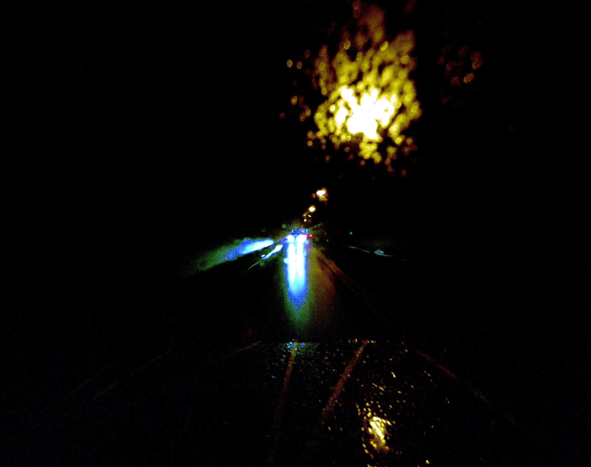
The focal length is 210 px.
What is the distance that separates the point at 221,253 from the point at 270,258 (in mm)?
4721

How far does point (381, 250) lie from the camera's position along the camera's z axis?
1541 centimetres

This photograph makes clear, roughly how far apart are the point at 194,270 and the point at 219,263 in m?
2.12

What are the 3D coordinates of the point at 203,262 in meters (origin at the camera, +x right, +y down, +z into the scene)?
(-3.50, 1.01, 7.82)

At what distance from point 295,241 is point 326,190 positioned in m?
18.7

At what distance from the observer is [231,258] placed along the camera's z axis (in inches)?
431

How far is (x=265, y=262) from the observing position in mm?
12367

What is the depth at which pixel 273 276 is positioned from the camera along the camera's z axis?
8295 mm

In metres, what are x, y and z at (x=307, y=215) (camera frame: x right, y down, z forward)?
(2.11, -3.81, 38.67)

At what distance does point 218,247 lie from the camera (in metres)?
9.48

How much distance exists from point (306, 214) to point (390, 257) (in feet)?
83.0

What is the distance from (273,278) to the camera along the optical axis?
7.90m

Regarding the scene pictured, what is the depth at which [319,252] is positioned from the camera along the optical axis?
16812 millimetres

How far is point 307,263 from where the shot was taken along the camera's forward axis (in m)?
11.5

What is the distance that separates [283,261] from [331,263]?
3.10 meters

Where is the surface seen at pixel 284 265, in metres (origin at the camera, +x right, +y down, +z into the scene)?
(-0.64, 1.58, 11.11)

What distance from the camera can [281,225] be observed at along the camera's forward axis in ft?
140
